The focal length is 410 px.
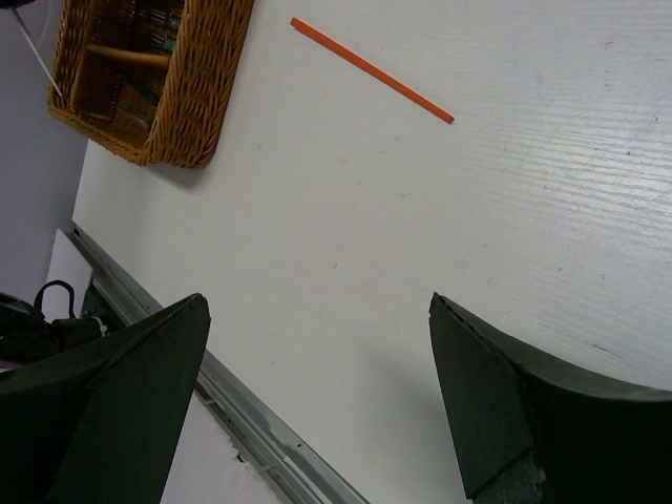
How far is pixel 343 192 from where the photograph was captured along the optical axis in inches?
11.96

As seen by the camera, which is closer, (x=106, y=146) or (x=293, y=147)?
(x=293, y=147)

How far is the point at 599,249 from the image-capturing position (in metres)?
0.197

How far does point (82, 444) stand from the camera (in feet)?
0.246

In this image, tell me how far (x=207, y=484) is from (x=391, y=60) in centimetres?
39.0

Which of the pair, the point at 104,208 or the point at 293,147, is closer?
the point at 293,147

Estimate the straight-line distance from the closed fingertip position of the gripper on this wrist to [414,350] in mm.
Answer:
128

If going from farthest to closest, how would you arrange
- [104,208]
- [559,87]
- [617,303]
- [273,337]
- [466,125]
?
[104,208] > [273,337] > [466,125] > [559,87] > [617,303]

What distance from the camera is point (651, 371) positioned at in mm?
180

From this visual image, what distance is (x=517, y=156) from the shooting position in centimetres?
22.5

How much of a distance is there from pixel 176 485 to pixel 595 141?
0.459 m

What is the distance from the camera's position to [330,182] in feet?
1.030

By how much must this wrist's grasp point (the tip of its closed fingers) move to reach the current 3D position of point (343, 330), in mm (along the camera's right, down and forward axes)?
(12, 35, 145)

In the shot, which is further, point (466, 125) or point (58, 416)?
point (466, 125)

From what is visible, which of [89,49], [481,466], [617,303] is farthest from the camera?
[89,49]

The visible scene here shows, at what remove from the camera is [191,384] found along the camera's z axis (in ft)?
0.432

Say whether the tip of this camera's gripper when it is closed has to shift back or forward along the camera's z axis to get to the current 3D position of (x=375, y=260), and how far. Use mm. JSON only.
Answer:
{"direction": "forward", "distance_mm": 132}

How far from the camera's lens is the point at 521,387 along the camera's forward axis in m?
0.077

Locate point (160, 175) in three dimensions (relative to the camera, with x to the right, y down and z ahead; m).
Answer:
(-0.213, -0.099, 0.494)

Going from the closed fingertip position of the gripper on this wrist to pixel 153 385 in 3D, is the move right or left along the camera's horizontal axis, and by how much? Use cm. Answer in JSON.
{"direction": "left", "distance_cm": 4.0}

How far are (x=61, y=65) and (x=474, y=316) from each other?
0.729 meters

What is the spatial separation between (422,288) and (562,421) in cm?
19.4

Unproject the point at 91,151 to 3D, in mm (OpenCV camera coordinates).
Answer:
(-392, -171, 653)

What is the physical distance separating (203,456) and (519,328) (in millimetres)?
314

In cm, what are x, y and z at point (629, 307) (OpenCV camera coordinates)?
(13.5, 2.2, 18.7)

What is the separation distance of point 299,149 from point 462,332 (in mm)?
260

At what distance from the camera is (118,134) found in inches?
19.58
